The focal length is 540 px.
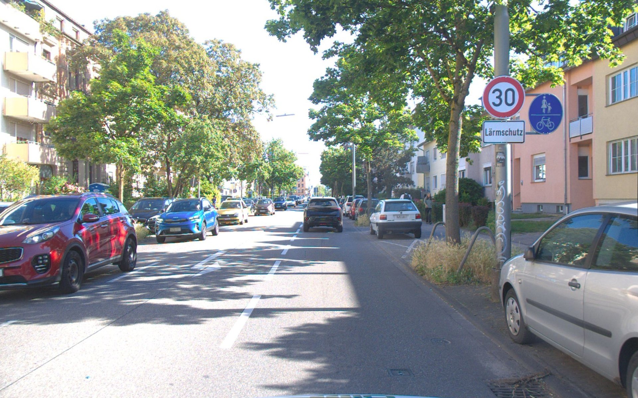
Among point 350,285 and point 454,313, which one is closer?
point 454,313

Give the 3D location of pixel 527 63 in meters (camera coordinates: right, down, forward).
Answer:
(5.12, -3.18, 13.51)

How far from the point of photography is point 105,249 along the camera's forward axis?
33.7ft

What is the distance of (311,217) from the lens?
76.8ft

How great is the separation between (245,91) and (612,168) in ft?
88.4

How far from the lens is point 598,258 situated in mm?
4139

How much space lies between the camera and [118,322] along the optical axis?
640 centimetres

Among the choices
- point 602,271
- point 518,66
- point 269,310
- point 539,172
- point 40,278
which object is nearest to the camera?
point 602,271

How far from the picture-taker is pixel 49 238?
8659 mm

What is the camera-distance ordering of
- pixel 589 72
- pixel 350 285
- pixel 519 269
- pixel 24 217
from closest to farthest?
1. pixel 519 269
2. pixel 350 285
3. pixel 24 217
4. pixel 589 72

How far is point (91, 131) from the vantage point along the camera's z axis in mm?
18387

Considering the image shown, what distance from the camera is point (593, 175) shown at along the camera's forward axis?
26.5 meters

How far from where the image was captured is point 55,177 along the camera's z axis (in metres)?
35.8

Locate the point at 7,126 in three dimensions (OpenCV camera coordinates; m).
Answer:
(-19.74, -4.11, 33.41)

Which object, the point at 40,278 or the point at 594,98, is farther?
the point at 594,98

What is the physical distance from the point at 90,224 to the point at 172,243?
9.00m

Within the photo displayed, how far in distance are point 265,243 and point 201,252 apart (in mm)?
3058

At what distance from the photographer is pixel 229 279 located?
32.4ft

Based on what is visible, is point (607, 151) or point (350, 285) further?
point (607, 151)

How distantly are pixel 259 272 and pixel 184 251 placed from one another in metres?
5.19

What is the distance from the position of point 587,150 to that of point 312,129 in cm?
1515

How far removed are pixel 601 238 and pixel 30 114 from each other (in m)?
35.8

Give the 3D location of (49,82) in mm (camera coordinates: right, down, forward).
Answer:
(-18798, -7381, 36640)
